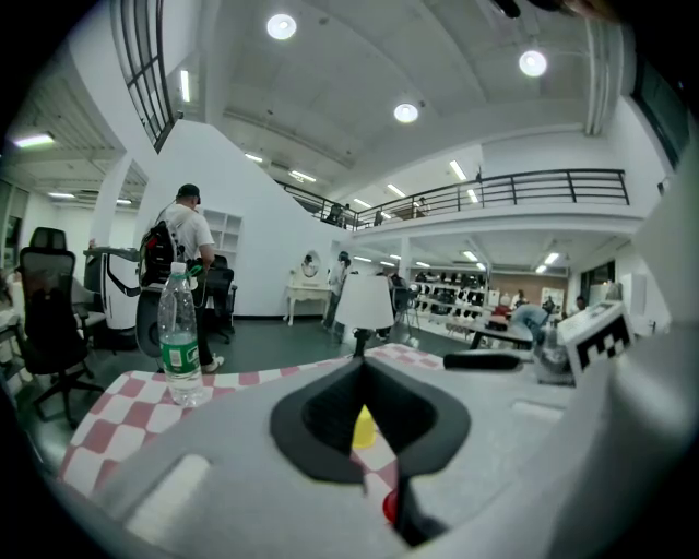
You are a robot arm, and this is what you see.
### Is the separation between the spot at (x=267, y=218) and the camera under 4 feet? (yes/no)
no

### What is the depth value of the spot at (x=397, y=132)?
12.8 feet

### Can you tell how far the spot at (x=288, y=289) is from the camera?
9.3 feet

### How far is the spot at (x=257, y=181) from where the picture was taken?
7.8 feet

### please estimate depth for the spot at (x=310, y=140)
14.8 feet

### Depth to the spot at (x=415, y=162), please.
12.9 feet

### What's the depth of the spot at (x=307, y=128) in this frame?
13.1 feet

